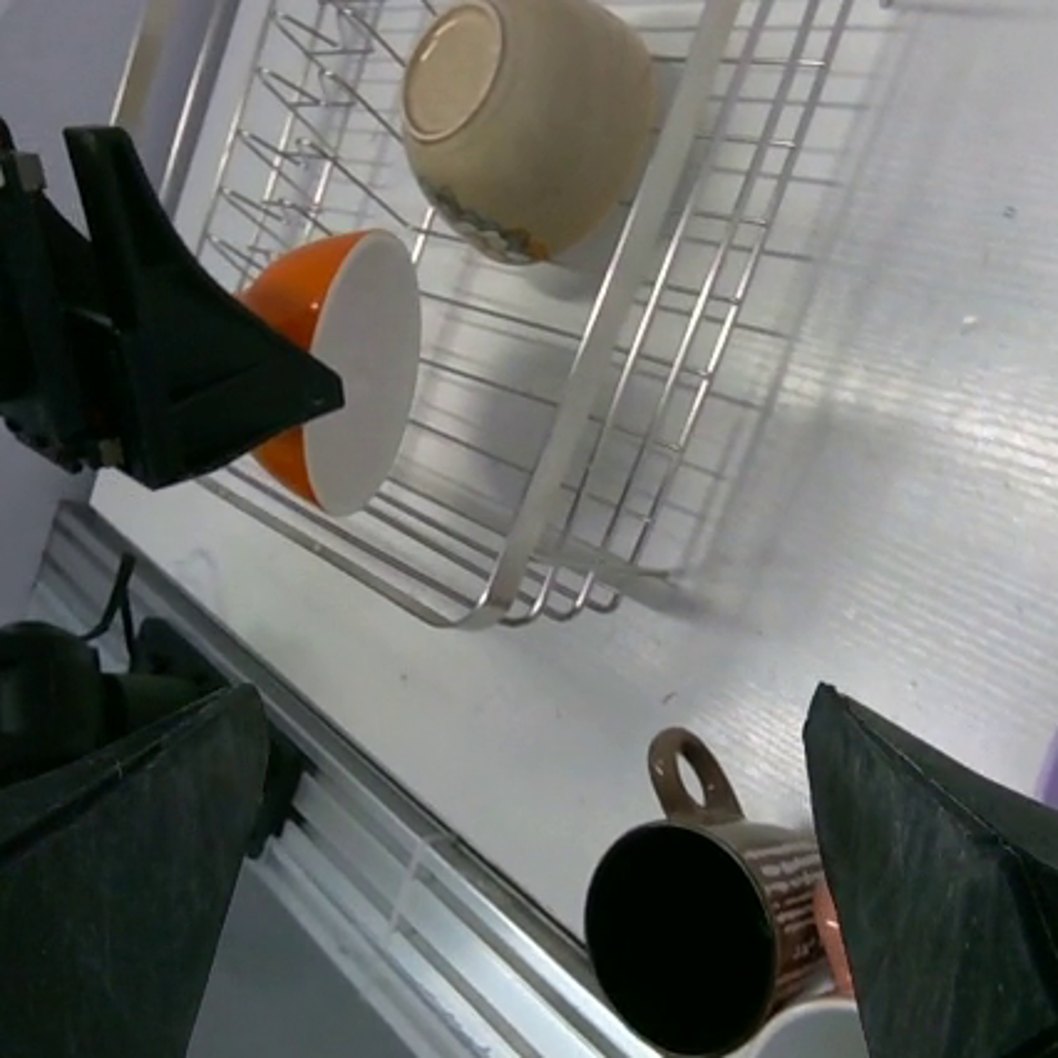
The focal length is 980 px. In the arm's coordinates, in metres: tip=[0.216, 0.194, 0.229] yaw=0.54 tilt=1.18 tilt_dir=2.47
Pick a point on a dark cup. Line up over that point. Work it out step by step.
Dark cup: pixel (704, 944)
Spot straight below the gripper: (1005, 738)
Gap right in the picture ≈ -0.079 m
Gap up in the picture ≈ -0.066 m
Picture right, in the arm's axes = (cos(yaw), sin(yaw)) = (cos(0.54), sin(0.54)) = (0.858, 0.514)
Picture up, in the arm's axes = (-sin(yaw), cos(yaw)) = (-0.514, 0.858)
Move = gap right × picture right + gap up × picture up = -0.079 × (0.858, 0.514) + (-0.066) × (-0.514, 0.858) = (-0.034, -0.097) m
New position = tip + move = (0.216, 0.194) + (-0.034, -0.097) = (0.182, 0.097) m
Length of the move = √((-0.034)² + (-0.097)²) = 0.103 m
Lined up before moving (within 0.02 m)? 0.103 ≥ 0.02, so no
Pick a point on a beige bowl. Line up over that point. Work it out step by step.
Beige bowl: pixel (527, 93)
Spot straight below the gripper: (1005, 738)
Gap right in the picture ≈ -0.129 m
Gap up in the picture ≈ 0.244 m
Picture right, in the arm's axes = (cos(yaw), sin(yaw)) = (cos(0.54), sin(0.54)) = (0.858, 0.514)
Picture up, in the arm's axes = (-sin(yaw), cos(yaw)) = (-0.514, 0.858)
Move = gap right × picture right + gap up × picture up = -0.129 × (0.858, 0.514) + 0.244 × (-0.514, 0.858) = (-0.236, 0.143) m
New position = tip + move = (0.216, 0.194) + (-0.236, 0.143) = (-0.020, 0.337) m
Length of the move = √((-0.236)² + 0.143²) = 0.276 m
Lined up before moving (within 0.02 m)? 0.276 ≥ 0.02, so no
